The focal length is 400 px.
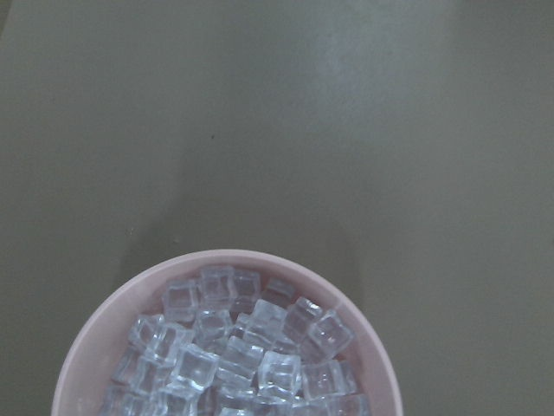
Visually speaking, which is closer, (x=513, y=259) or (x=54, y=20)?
(x=513, y=259)

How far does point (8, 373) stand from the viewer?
12.76 inches

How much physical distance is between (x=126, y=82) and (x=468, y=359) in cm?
37.0

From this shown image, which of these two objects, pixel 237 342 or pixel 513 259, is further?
pixel 513 259

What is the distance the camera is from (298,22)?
35.5cm

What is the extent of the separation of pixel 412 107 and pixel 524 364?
0.755ft

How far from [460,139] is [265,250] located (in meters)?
0.191

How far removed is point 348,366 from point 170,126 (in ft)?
0.779

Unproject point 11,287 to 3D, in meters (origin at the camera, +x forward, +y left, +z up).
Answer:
(0.332, 0.222, -0.067)

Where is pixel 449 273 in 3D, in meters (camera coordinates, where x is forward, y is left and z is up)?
(0.331, -0.142, -0.055)

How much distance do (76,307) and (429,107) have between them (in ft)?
1.122

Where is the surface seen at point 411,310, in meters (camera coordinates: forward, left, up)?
(0.329, -0.110, -0.085)

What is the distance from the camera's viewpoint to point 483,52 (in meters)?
0.351

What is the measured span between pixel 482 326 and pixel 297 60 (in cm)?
27.3

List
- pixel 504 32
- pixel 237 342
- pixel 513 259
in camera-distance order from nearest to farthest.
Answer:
pixel 237 342 < pixel 513 259 < pixel 504 32

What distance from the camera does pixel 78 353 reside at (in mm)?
235

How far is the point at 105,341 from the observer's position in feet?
0.855

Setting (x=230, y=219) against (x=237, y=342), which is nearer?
(x=237, y=342)

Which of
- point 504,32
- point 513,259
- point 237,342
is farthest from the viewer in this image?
point 504,32

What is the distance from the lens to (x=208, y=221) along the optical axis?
13.25 inches

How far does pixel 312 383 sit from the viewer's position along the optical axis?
265mm

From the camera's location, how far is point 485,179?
1.112ft

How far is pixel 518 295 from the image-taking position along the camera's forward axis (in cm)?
32.9
